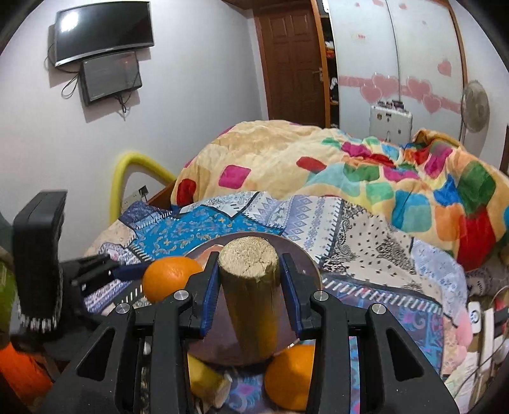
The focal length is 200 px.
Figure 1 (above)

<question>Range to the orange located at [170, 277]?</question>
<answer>153 mm</answer>
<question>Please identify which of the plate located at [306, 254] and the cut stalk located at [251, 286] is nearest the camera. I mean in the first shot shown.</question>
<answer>The cut stalk</answer>
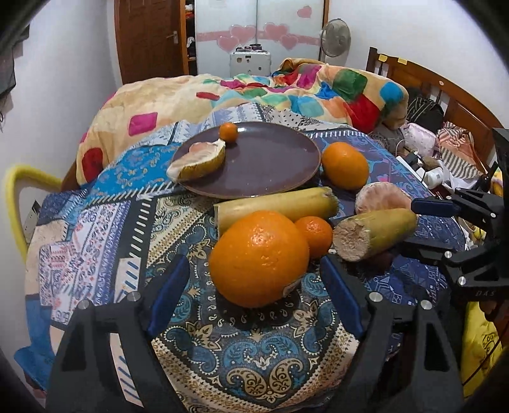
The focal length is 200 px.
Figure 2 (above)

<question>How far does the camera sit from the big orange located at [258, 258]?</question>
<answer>97 mm</answer>
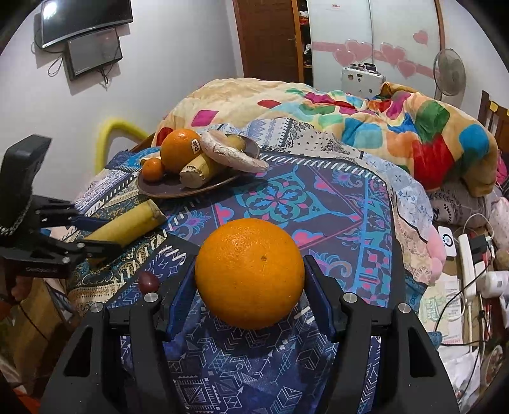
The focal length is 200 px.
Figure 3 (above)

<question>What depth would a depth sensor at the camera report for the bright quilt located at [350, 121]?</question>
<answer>458 mm</answer>
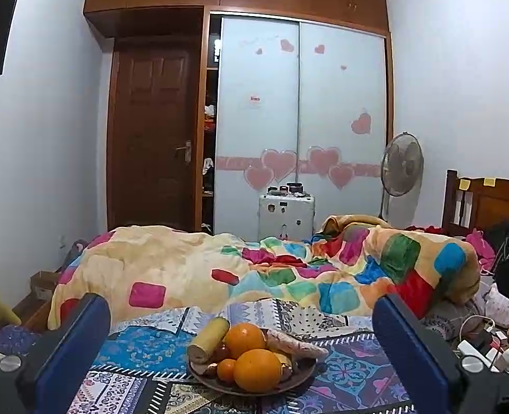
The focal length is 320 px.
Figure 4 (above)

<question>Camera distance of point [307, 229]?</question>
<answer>2022 mm</answer>
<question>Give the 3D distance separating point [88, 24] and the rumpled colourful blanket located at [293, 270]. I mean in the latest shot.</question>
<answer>2570 mm</answer>
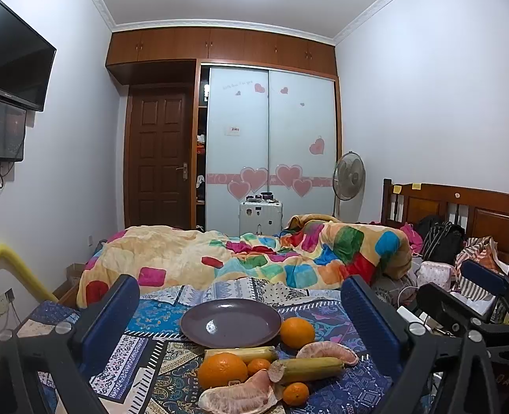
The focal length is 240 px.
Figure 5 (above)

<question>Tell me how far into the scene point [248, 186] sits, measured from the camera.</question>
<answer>2357 mm</answer>
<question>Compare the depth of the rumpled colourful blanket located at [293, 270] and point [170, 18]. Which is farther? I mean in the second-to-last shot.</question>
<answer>Point [170, 18]</answer>
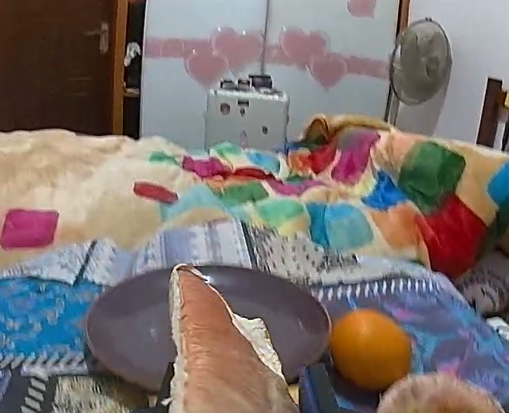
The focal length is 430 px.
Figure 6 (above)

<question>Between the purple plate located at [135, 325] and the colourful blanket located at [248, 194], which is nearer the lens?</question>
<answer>The purple plate</answer>
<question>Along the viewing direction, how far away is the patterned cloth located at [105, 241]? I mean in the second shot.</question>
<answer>166 mm</answer>
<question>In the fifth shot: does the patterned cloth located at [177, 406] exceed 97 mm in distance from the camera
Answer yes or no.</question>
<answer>Yes</answer>
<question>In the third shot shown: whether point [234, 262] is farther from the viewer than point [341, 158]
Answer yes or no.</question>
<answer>No</answer>
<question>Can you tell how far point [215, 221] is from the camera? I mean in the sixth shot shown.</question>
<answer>606 mm</answer>
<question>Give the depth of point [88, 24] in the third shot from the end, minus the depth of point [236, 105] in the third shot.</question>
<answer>1492 mm</answer>
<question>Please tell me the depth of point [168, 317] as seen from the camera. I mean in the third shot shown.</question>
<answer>66 mm</answer>
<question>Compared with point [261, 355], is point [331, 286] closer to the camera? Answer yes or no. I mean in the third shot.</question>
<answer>Yes</answer>
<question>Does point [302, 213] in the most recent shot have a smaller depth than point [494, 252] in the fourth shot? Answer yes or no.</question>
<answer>Yes</answer>
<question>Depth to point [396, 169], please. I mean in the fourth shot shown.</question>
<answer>1916 mm</answer>
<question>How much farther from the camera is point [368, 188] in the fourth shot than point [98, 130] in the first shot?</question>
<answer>1599 mm</answer>
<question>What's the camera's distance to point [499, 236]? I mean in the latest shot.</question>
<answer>713 mm</answer>
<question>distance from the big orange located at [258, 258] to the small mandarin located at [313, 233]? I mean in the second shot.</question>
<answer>62 mm</answer>
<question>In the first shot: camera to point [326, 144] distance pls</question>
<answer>700 mm</answer>
